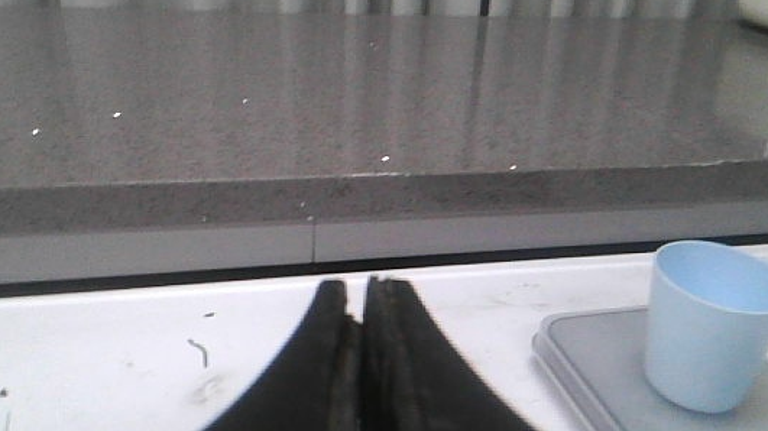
Input: how long is the thing, the cup @ (696, 310)
(Unit: cm)
Output: roughly 10 cm
